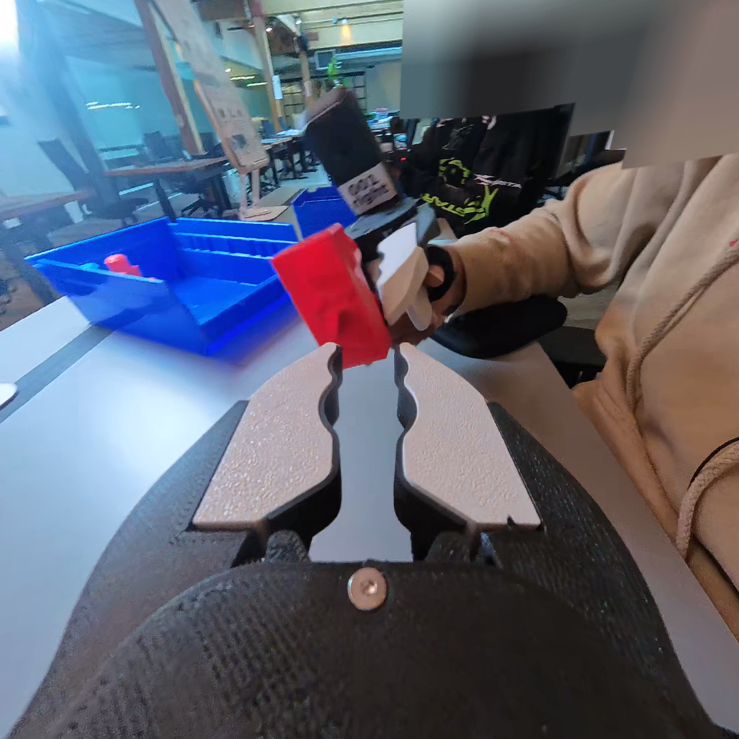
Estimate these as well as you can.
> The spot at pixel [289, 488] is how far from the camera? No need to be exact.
around 7 centimetres
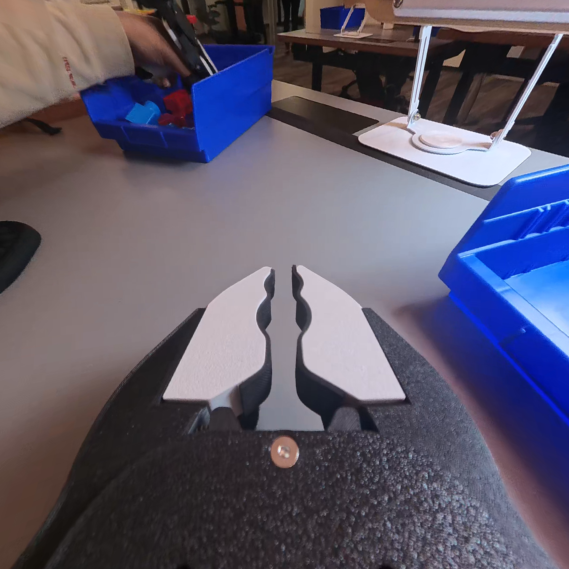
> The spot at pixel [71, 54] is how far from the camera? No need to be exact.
around 31 centimetres
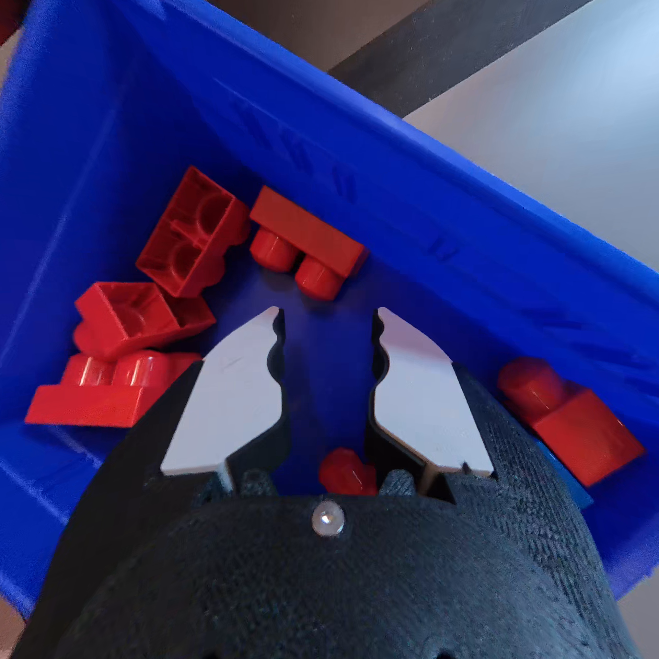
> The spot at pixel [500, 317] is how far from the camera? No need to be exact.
around 13 centimetres
